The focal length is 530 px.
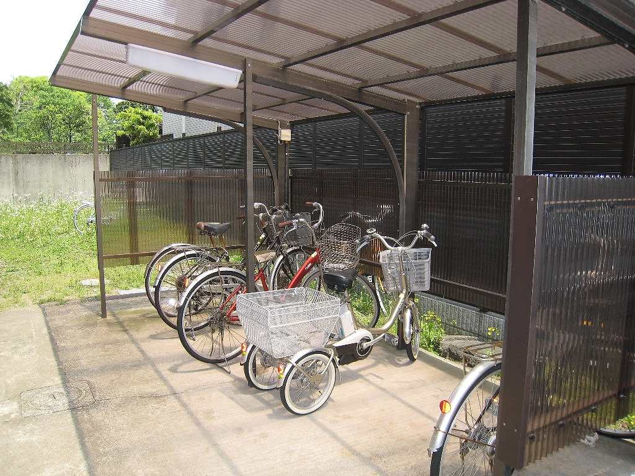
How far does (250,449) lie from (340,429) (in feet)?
2.11

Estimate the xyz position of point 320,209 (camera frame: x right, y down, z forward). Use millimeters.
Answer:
(33, -332, 6230)

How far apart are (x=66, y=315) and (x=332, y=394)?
3.71 m

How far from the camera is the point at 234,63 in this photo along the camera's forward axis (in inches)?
177

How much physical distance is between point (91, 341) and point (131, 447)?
2.31 metres

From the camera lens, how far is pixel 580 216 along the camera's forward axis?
252 cm

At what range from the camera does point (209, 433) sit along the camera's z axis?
3553mm

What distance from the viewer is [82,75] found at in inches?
233

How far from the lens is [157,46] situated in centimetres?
424

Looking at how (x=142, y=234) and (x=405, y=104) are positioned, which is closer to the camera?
(x=405, y=104)

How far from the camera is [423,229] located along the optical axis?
4613 mm

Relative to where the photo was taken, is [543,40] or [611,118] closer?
[543,40]

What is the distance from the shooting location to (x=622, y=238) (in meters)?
2.85

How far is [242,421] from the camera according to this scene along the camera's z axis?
3723 millimetres

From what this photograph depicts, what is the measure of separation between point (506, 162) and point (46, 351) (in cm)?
482

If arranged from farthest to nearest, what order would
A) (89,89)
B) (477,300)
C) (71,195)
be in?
(71,195), (89,89), (477,300)

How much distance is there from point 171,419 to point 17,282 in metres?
5.27

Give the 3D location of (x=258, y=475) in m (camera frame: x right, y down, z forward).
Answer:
(-0.34, 1.38, 3.07)

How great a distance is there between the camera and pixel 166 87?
625 centimetres

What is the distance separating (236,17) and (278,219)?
294 cm

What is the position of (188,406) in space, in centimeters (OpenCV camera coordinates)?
(-96, 126, 395)

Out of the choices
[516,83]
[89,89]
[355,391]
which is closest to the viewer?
[516,83]

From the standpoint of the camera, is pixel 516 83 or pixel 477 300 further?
pixel 477 300
